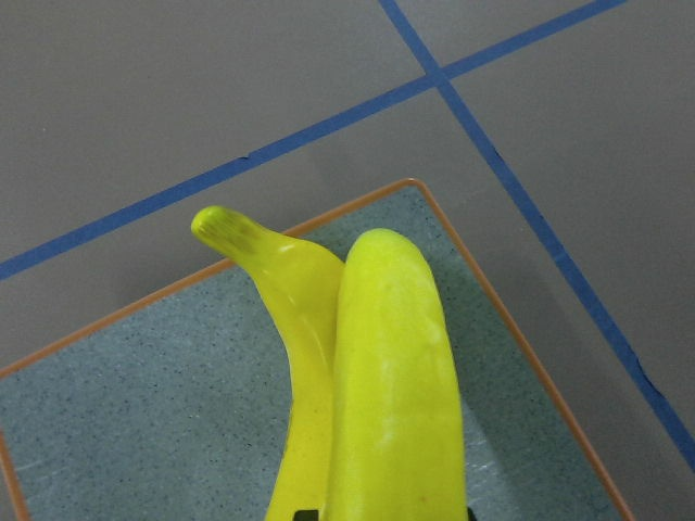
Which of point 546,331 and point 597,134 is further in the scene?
point 597,134

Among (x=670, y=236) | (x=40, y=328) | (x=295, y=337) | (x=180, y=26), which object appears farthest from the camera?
(x=180, y=26)

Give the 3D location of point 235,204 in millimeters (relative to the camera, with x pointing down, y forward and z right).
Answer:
(-35, 300, -67)

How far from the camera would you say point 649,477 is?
26.3cm

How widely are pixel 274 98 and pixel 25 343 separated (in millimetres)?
203

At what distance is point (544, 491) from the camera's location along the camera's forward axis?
0.206 metres

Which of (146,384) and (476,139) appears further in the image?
(476,139)

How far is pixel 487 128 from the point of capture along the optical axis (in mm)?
319

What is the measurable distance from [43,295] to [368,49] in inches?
9.81

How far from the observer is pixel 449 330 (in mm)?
227

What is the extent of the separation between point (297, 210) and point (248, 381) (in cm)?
11.3

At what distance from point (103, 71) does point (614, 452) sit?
377 millimetres

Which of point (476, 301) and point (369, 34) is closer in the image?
point (476, 301)

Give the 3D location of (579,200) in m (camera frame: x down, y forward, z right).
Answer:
(-0.038, 0.307, 0.141)

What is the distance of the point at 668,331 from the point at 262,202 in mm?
245

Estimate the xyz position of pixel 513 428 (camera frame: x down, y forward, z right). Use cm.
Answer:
(7.0, 21.4, 7.0)

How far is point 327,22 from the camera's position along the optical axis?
339mm

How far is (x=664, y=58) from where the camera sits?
33.8 cm

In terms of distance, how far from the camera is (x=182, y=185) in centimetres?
30.2

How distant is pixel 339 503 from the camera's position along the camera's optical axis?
13.8cm

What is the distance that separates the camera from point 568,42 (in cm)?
34.0

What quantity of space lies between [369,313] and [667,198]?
0.246m

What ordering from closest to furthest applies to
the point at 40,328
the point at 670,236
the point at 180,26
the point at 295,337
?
the point at 295,337, the point at 40,328, the point at 670,236, the point at 180,26
